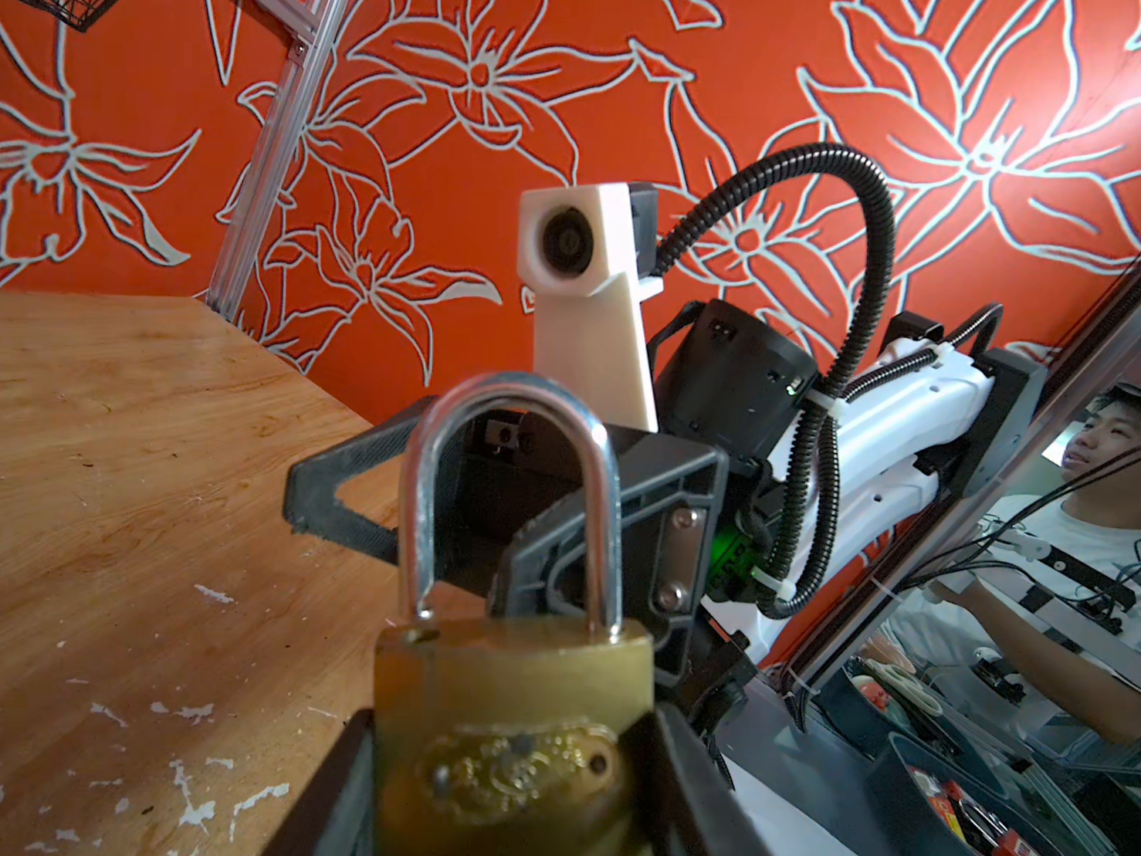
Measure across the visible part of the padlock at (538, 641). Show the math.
True size ≈ 4.6 cm
Endpoints: (377, 641), (651, 641)
Size in pixels = 651 − 377 = 274 px
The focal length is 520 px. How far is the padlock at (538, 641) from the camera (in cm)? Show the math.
Distance from the camera = focal length × true size / size in pixels = 520 × 4.6 / 274 = 8.7 cm
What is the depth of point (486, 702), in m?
0.081
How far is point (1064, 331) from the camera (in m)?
0.596
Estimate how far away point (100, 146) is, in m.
0.579
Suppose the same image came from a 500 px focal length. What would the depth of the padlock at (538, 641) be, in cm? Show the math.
Distance from the camera = focal length × true size / size in pixels = 500 × 4.6 / 274 = 8.4 cm
